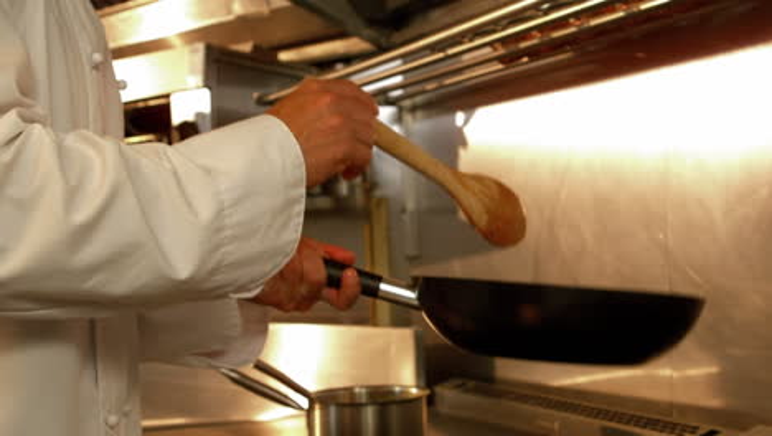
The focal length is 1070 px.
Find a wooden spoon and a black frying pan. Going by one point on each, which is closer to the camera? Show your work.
Wooden spoon: at (464, 190), depth ≈ 112.1 cm
Black frying pan: at (540, 317), depth ≈ 100.9 cm
Compare the depths: 100.9 < 112.1
Closer to the camera: black frying pan
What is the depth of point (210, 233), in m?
0.846
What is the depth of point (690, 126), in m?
1.249
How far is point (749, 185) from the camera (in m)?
1.195
